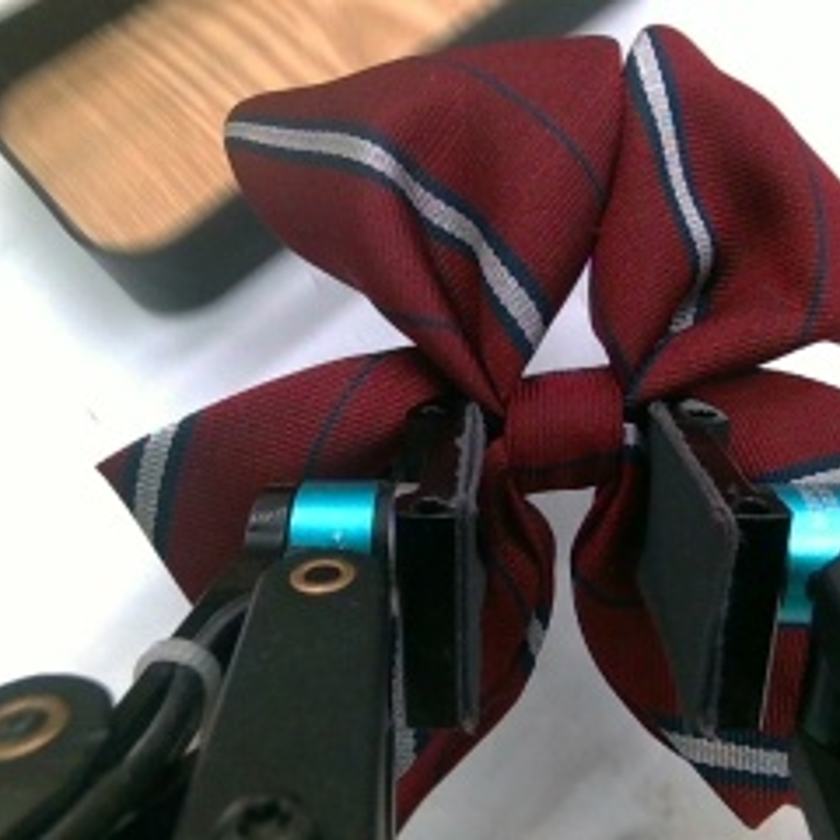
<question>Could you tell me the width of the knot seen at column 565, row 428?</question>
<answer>1.4 cm.</answer>
